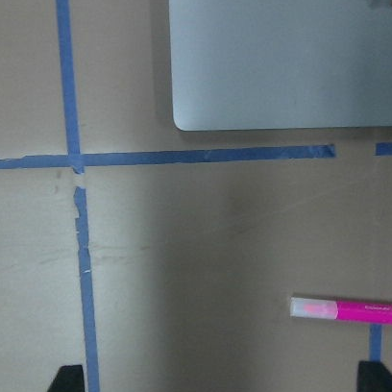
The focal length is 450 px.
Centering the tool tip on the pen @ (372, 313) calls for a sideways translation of 0.14 m to the right.
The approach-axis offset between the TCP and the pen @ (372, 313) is 0.20 m.
